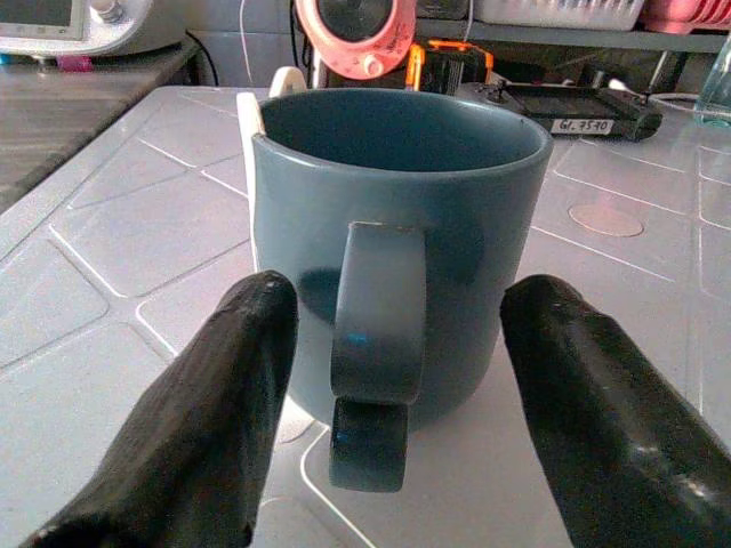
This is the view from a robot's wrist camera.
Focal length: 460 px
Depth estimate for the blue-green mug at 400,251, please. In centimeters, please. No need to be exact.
Roughly 9 centimetres.
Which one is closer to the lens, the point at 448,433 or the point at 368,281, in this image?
The nearer one is the point at 368,281.
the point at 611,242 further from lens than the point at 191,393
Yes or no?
yes
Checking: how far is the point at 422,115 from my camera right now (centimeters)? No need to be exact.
I'd estimate 17 centimetres.
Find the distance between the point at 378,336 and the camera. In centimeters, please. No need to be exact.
7 centimetres.
